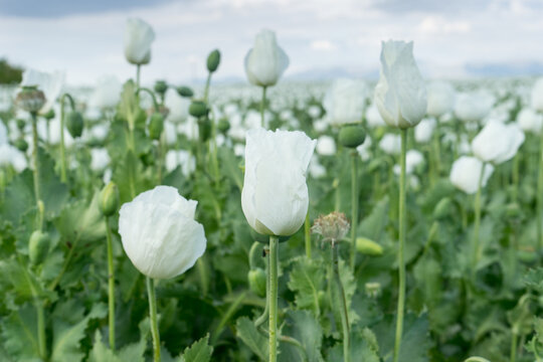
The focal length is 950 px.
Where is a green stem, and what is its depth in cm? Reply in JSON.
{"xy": [111, 285], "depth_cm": 74.7}
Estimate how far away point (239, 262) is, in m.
0.925
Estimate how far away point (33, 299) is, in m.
0.824
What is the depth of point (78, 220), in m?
0.852
